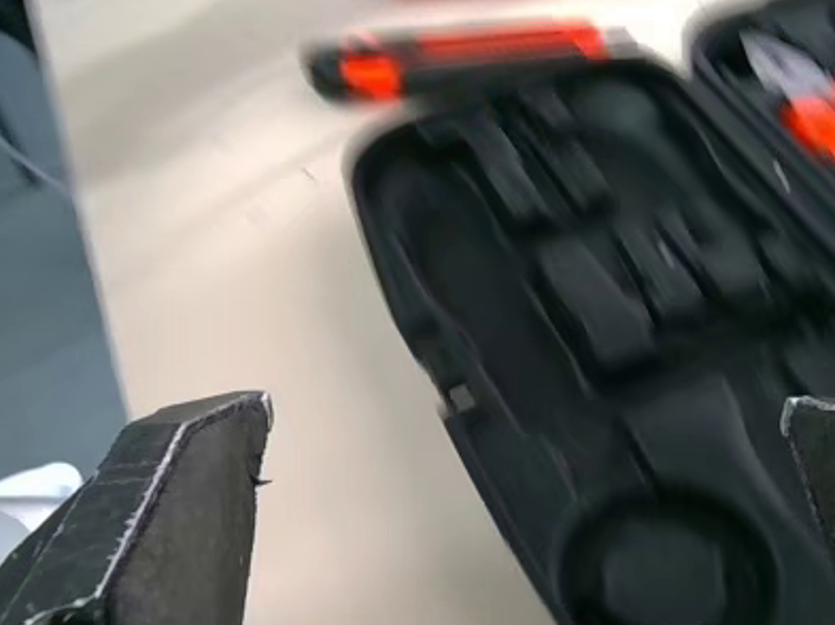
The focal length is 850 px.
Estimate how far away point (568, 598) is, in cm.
22.3
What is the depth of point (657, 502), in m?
0.24
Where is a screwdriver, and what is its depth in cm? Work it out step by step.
Position in the image: (402, 64)
Edges: (307, 70), (612, 52)
Span in pixels = √((612 - 307)² + (70 - 52)²) = 306 px
Physical span ≈ 14.1 cm
Depth = focal length · physical span / span in pixels = 850 · 14.1 / 306 = 39.2 cm
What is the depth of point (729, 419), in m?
0.25
